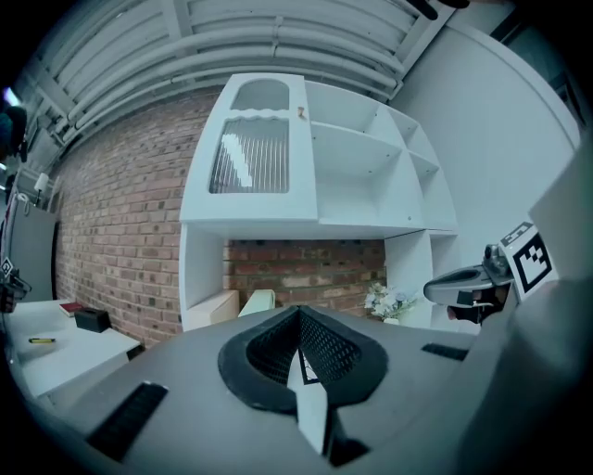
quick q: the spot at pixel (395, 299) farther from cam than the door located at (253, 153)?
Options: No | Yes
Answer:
Yes
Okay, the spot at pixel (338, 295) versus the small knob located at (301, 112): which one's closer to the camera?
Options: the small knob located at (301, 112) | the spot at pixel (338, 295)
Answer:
the small knob located at (301, 112)
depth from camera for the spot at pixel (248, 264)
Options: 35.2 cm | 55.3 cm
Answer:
55.3 cm
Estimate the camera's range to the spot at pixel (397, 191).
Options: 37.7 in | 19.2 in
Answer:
19.2 in
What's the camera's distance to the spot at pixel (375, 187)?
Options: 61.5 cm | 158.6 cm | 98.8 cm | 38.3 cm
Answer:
61.5 cm
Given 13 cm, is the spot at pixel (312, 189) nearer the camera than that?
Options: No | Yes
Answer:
No
